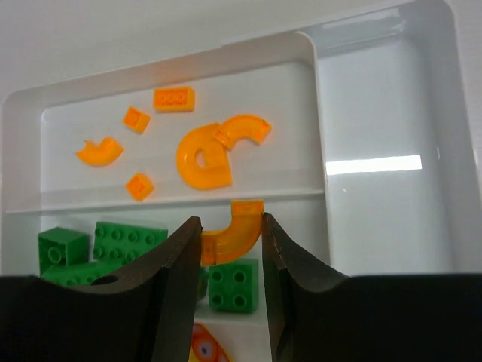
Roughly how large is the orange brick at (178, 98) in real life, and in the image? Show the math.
Physical size ≈ 3.4 cm
Opposite edges: (153, 100), (194, 98)
Size in pixels = √((194 − 153)² + (100 − 98)²) = 41 px
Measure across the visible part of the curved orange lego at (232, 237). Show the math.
Physical size ≈ 3.0 cm
Opposite edges: (232, 200), (232, 261)
Size in pixels = 261 − 200 = 61 px
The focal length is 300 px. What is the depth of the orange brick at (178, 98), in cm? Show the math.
Depth = focal length × physical size / size in pixels = 300 × 3.4 / 41 = 24.9 cm
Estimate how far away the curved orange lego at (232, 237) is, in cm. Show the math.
Depth = focal length × physical size / size in pixels = 300 × 3.0 / 61 = 14.8 cm
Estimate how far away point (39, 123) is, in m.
0.277
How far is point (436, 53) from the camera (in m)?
0.179
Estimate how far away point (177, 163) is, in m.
0.230
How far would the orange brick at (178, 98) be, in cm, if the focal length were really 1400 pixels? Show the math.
Depth = focal length × physical size / size in pixels = 1400 × 3.4 / 41 = 116.1 cm
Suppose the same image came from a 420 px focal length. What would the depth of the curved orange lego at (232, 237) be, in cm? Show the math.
Depth = focal length × physical size / size in pixels = 420 × 3.0 / 61 = 20.7 cm
